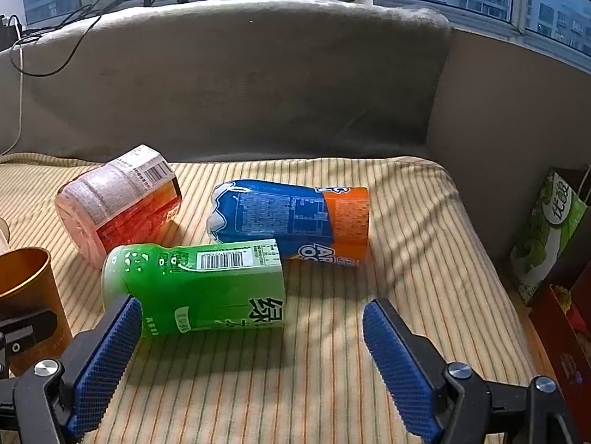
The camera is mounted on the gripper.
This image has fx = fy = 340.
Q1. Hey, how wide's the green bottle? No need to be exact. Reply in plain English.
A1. It's about 5cm across.

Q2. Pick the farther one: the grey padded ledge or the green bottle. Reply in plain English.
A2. The grey padded ledge, it's more distant.

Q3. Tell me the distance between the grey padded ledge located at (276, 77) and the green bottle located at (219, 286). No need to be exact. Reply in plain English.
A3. Roughly 30cm.

